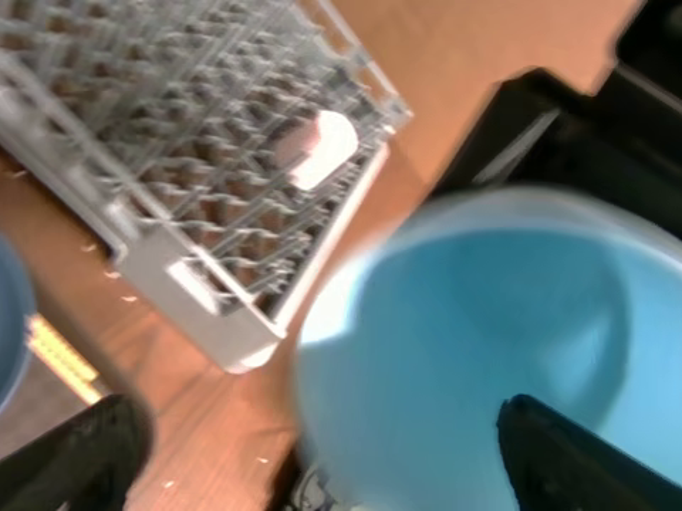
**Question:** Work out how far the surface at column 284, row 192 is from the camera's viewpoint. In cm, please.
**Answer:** I'd say 57.9 centimeters.

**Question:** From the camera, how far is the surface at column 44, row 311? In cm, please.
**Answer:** About 35.5 centimeters from the camera.

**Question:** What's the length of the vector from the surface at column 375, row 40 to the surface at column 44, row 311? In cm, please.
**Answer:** Close to 68.1 centimeters.

